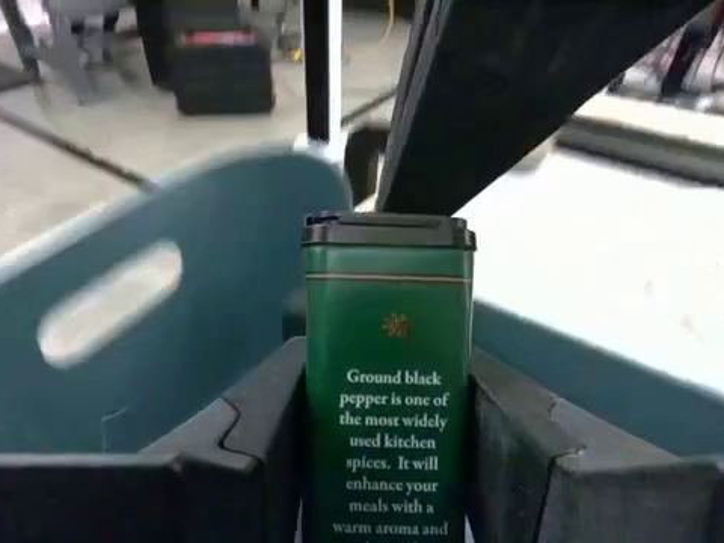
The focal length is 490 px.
In the comparison between the green pepper tin seen at (388, 377) and the spot at pixel (652, 106), the closer to the camera is the green pepper tin seen at (388, 377).
Between the spot at pixel (101, 64) and the spot at pixel (23, 142), the more distant from the lens is the spot at pixel (101, 64).
The camera depth at the spot at pixel (169, 33) is 2.5 m.
From the camera's viewpoint, the farther of the spot at pixel (68, 165) and the spot at pixel (525, 424) is the spot at pixel (68, 165).
The camera sees the spot at pixel (242, 341) at a depth of 0.2 m.
In the real scene, the green pepper tin seen at (388, 377) and the spot at pixel (23, 142) are separated by 3.0 m, point to point.
